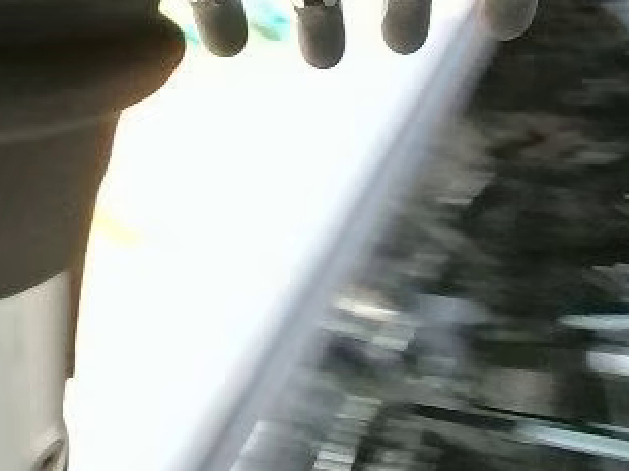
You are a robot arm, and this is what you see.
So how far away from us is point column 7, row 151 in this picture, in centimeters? Roughly 5.8 cm.
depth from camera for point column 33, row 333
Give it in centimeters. Roughly 7.2 cm.
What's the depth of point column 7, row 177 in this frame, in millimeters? Roughly 60 mm.
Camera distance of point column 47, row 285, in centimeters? Roughly 7.0 cm.
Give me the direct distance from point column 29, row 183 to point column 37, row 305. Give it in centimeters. Roughly 1.6 cm.
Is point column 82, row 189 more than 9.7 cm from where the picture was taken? No.
